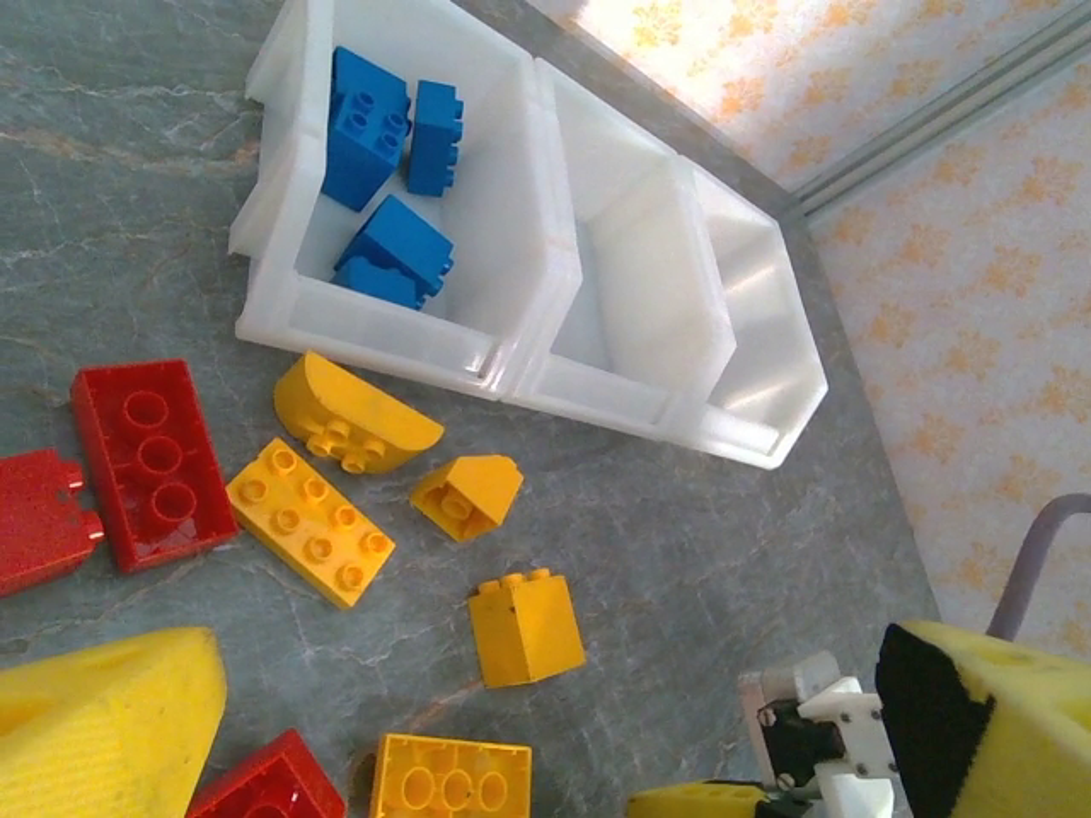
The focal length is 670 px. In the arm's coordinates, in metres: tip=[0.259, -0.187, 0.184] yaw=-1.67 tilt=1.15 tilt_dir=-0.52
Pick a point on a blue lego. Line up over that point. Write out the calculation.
Blue lego: at (437, 128)
Spot straight below the gripper: (171, 736)
Offset right in the picture ≈ 0.037 m
Offset up in the picture ≈ 0.268 m
Picture right, in the arm's axes = (cos(yaw), sin(yaw)) = (cos(-1.67), sin(-1.67)) = (-0.099, -0.995)
Picture up, in the arm's axes = (-sin(yaw), cos(yaw)) = (0.995, -0.099)
Move = offset right * picture right + offset up * picture up = 0.037 * (-0.099, -0.995) + 0.268 * (0.995, -0.099) = (0.263, -0.063) m
Target = tip + move = (0.259, -0.187) + (0.263, -0.063) = (0.522, -0.250) m
Distance to move = sqrt(0.263^2 + (-0.063)^2) = 0.270 m
Lined up before the move (within 0.02 m)? 0.270 >= 0.02, so no
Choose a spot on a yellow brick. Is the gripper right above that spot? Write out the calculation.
Yellow brick: at (285, 503)
Spot straight below the gripper: (171, 736)
Offset right in the picture ≈ 0.016 m
Offset up in the picture ≈ 0.078 m
Picture right, in the arm's axes = (cos(yaw), sin(yaw)) = (cos(-1.67), sin(-1.67)) = (-0.099, -0.995)
Picture up, in the arm's axes = (-sin(yaw), cos(yaw)) = (0.995, -0.099)
Move = offset right * picture right + offset up * picture up = 0.016 * (-0.099, -0.995) + 0.078 * (0.995, -0.099) = (0.076, -0.024) m
Target = tip + move = (0.259, -0.187) + (0.076, -0.024) = (0.335, -0.211) m
Distance to move = sqrt(0.076^2 + (-0.024)^2) = 0.080 m
Lined up (within 0.02 m)? 0.080 >= 0.02, so no
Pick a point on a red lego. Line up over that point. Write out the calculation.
Red lego: at (157, 478)
Spot straight below the gripper: (171, 736)
Offset right in the picture ≈ -0.028 m
Offset up in the picture ≈ 0.071 m
Picture right, in the arm's axes = (cos(yaw), sin(yaw)) = (cos(-1.67), sin(-1.67)) = (-0.099, -0.995)
Picture up, in the arm's axes = (-sin(yaw), cos(yaw)) = (0.995, -0.099)
Move = offset right * picture right + offset up * picture up = -0.028 * (-0.099, -0.995) + 0.071 * (0.995, -0.099) = (0.073, 0.021) m
Target = tip + move = (0.259, -0.187) + (0.073, 0.021) = (0.332, -0.166) m
Distance to move = sqrt(0.073^2 + 0.021^2) = 0.076 m
Lined up before the move (within 0.02 m)? 0.076 >= 0.02, so no
